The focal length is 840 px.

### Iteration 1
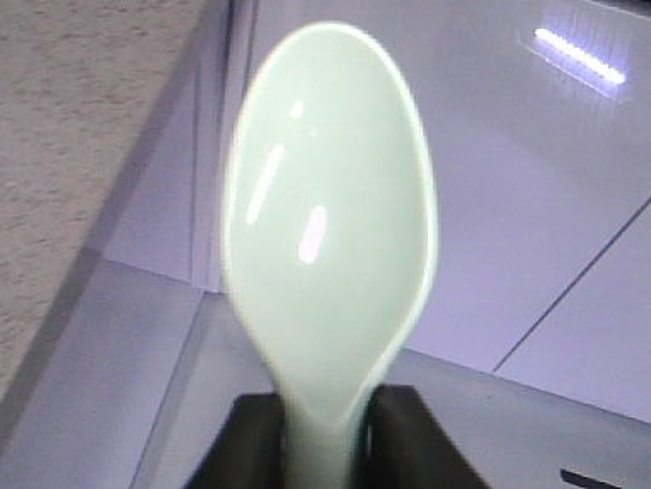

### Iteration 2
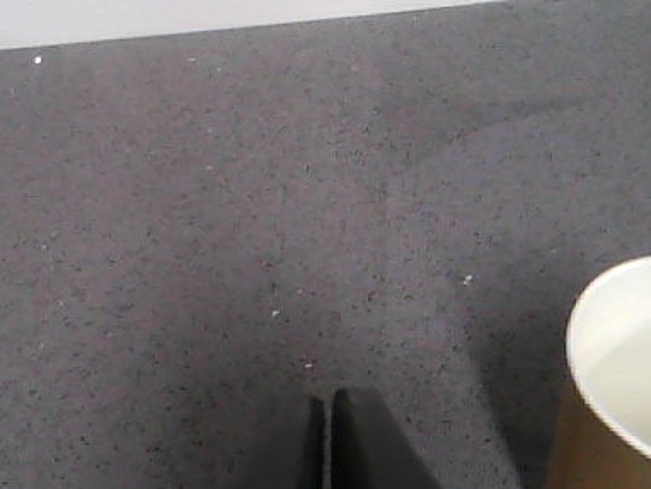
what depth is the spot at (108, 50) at 622 millimeters
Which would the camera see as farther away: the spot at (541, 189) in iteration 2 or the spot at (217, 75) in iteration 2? The spot at (217, 75) in iteration 2
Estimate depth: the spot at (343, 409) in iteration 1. 116 millimeters
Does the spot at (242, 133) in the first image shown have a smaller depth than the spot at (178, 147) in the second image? Yes
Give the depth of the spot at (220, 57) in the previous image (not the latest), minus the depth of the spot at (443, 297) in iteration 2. 316 millimeters
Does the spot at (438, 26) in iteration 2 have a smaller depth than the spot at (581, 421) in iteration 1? Yes
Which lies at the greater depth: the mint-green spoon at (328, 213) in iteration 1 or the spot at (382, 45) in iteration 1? The spot at (382, 45) in iteration 1
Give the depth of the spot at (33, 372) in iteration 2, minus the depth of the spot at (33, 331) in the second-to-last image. 65 millimeters
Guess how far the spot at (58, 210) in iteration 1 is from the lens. 398 millimeters
